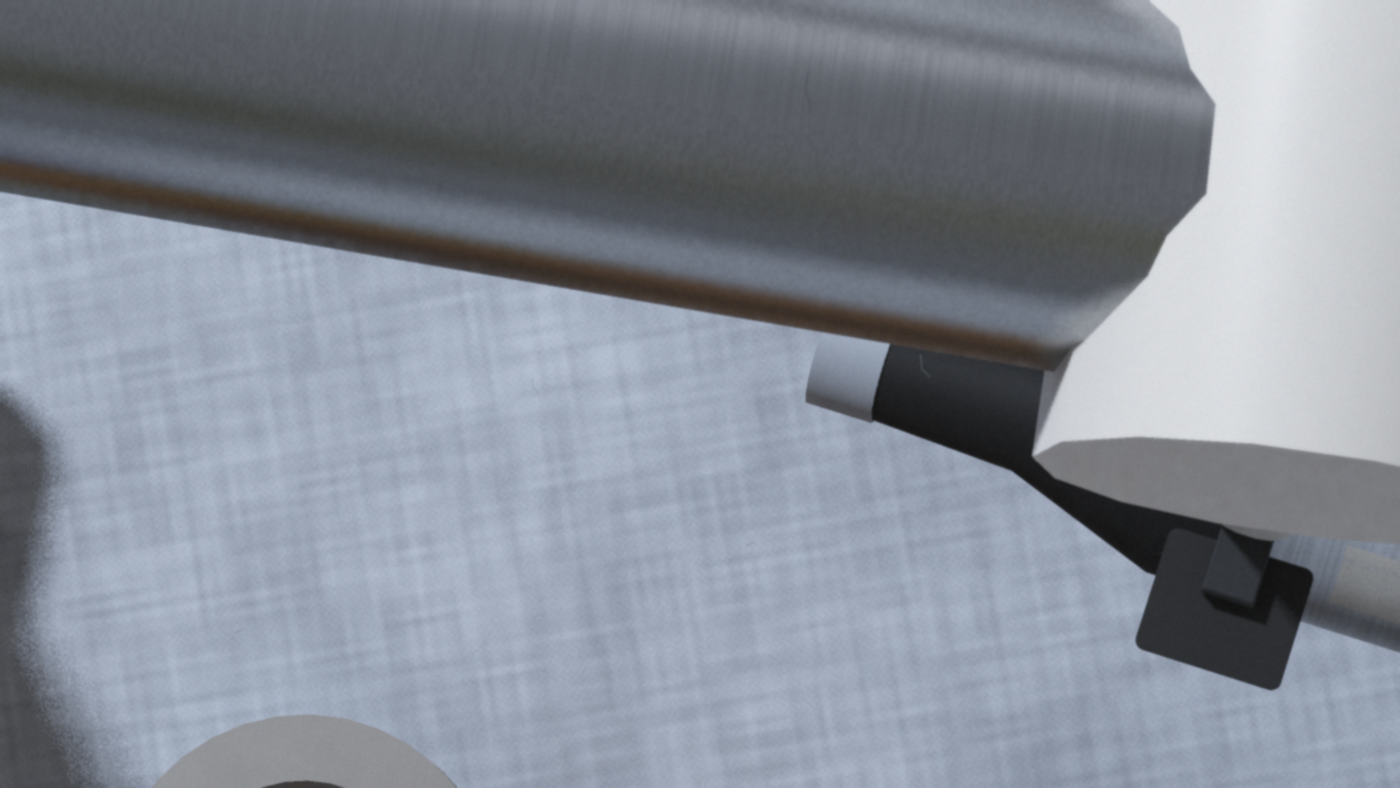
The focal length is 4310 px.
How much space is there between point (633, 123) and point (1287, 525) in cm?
15.6

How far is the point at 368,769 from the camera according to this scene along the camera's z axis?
125.2cm

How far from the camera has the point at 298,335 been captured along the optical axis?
4.266ft

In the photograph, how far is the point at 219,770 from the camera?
1.254m

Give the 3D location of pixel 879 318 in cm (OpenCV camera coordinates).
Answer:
(3.1, -1.3, 75.2)

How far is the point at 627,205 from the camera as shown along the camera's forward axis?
28.96 inches

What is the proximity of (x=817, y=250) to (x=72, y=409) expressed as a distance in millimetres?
598

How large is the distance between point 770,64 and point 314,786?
22.85 inches

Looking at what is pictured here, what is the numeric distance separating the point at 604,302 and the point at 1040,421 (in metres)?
0.539

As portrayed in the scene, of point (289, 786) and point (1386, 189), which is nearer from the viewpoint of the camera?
point (1386, 189)

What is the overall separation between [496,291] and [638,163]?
0.570m

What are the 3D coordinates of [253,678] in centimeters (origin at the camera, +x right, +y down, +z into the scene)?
(-13.3, 8.5, 128.2)

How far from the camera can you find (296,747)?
1.254m

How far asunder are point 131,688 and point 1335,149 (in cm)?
63.3

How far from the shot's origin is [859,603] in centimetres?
127.8

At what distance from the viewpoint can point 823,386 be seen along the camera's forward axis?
1063 millimetres

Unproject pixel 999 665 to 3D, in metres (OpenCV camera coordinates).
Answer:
(0.089, 0.080, 1.273)

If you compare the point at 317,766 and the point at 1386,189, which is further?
the point at 317,766

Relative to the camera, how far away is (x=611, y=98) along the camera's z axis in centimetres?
72.9

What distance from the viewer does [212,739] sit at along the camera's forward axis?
1.256 meters
